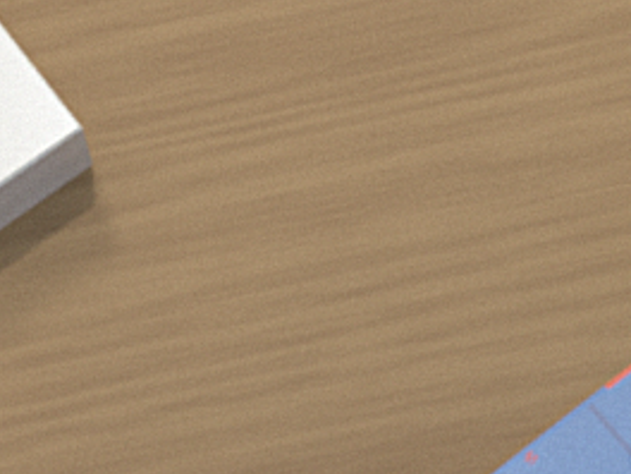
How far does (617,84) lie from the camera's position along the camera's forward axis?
0.566 metres

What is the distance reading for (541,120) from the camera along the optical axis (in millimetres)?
564

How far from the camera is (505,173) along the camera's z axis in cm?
56.0

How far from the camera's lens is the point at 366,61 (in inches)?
22.43

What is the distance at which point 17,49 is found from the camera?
1.807ft

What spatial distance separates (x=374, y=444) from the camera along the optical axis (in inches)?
21.33
